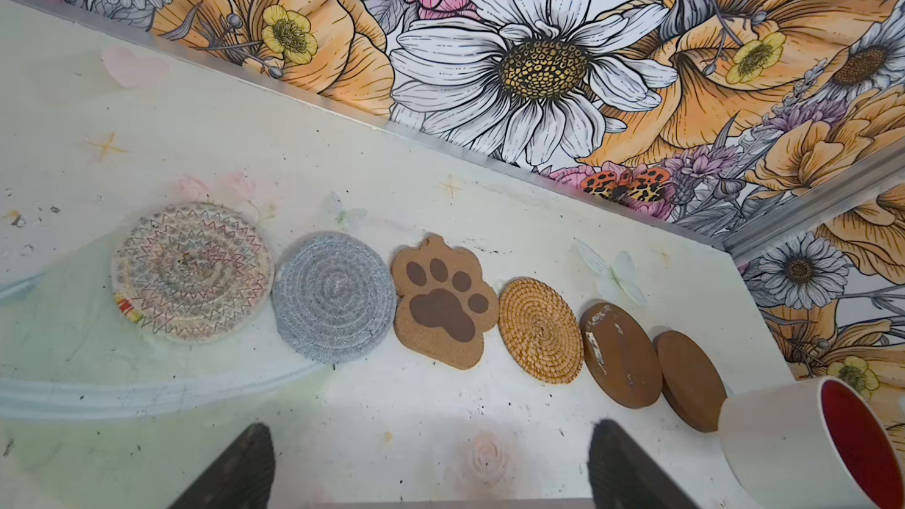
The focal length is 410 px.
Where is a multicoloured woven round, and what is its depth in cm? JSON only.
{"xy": [190, 261], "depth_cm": 31.0}
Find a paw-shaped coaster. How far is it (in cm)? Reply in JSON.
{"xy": [447, 312], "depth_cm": 38.9}
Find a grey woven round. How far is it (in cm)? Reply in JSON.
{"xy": [333, 296], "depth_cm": 34.6}
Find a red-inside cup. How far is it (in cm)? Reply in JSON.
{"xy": [854, 426], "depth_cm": 31.9}
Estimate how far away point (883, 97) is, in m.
0.55
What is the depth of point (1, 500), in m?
0.21
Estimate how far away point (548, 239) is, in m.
0.53
